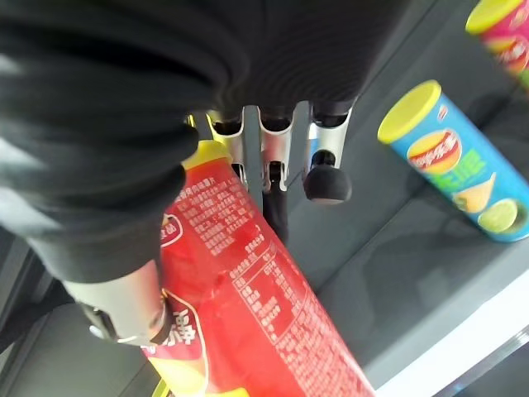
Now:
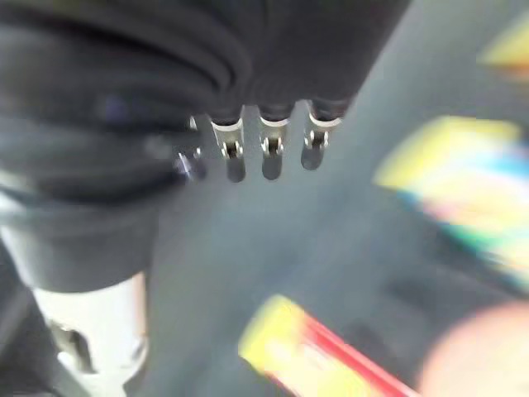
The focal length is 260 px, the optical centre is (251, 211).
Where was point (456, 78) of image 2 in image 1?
[452, 21]
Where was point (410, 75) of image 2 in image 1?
[411, 16]
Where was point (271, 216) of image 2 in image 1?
hidden
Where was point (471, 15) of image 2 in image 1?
out of view
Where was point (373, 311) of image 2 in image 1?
[355, 223]
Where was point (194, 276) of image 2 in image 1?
hidden
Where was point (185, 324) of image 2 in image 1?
hidden
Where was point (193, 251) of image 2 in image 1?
hidden
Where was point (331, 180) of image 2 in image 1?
hidden
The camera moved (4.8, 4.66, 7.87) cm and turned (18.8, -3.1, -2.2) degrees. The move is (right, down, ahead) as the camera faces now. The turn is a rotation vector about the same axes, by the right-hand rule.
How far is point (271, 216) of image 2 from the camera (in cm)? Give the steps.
Match in image 1: hidden, so can't triangulate
Depth ~ 40.7 cm
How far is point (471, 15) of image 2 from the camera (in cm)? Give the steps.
Match in image 1: out of view, so can't triangulate
Depth ~ 34.5 cm
